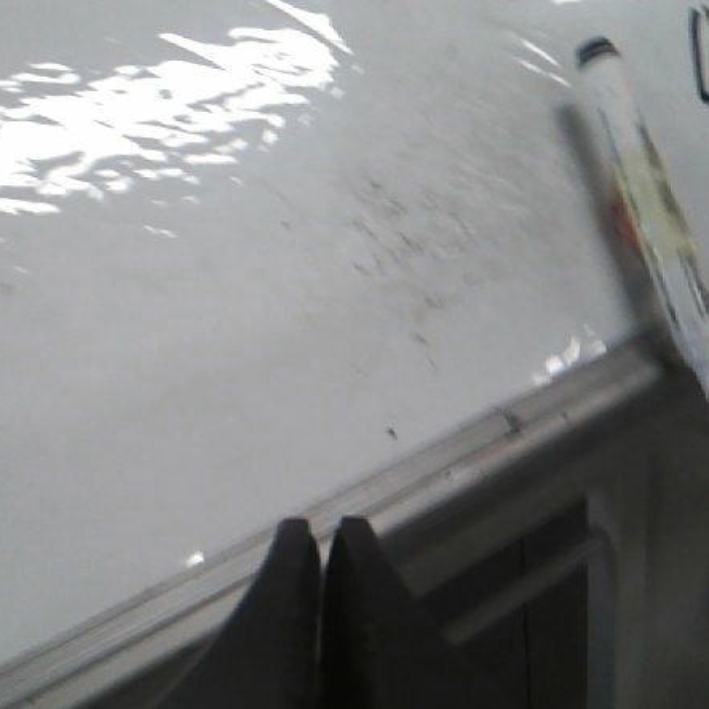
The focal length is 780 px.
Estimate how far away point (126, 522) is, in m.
0.217
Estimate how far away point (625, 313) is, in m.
0.292
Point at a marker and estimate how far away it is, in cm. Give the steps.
Pixel: (649, 209)
Edge pixels: (636, 239), (686, 221)
Span in pixels = √((686 − 636)² + (239 − 221)²) = 53 px
True span ≈ 1.8 cm
Distance from the camera = focal length × true span / span in pixels = 780 × 1.8 / 53 = 26.5 cm
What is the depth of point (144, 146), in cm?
25.2
